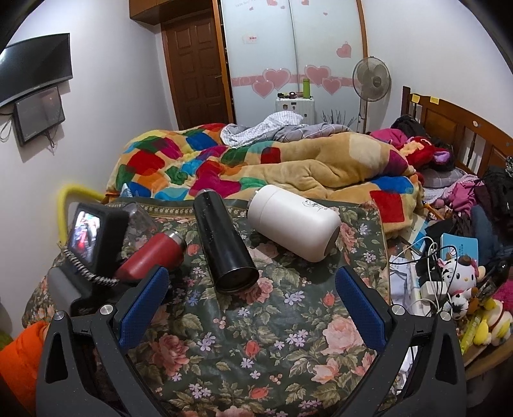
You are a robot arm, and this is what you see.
1. Compared to 100 millimetres, is the black flask seen at column 225, row 247 wider? (yes/no)
no
2. I'm trying to tell which is farther from the camera, the colourful blanket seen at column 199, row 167 or the black flask seen at column 225, row 247.
colourful blanket
3. What is the depth value of the floral tablecloth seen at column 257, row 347 in mm? Digits only.
207
4. Depth to the white flask seen at column 295, row 222, please. [mm] Digits only.
267
